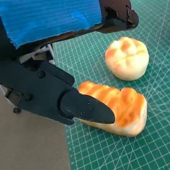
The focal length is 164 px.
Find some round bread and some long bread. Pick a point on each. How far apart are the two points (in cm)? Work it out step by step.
Round bread: pixel (127, 58), depth ≈ 25.5 cm
Long bread: pixel (116, 107), depth ≈ 19.8 cm
Difference in the image plane ≈ 6.8 cm
Depth difference = 25.5 - 19.8 = 5.7 cm
Distance = √(difference in the image plane² + depth difference²) = √(6.8² + 5.7²) = 8.9 cm
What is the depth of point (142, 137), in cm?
20.8
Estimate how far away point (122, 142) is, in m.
0.212
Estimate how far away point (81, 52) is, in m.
0.355
